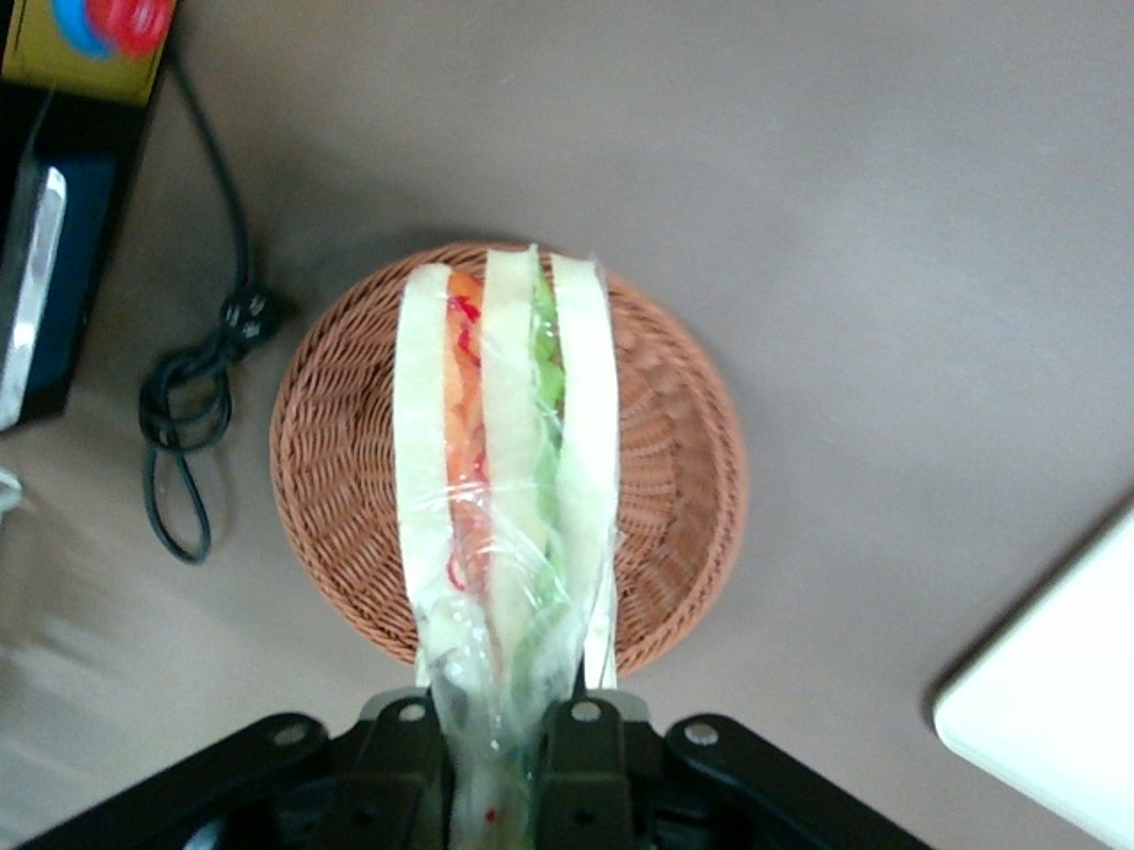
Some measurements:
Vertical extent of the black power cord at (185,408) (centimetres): 2.7
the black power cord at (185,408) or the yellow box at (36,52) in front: yellow box
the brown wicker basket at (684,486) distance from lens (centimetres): 43.7
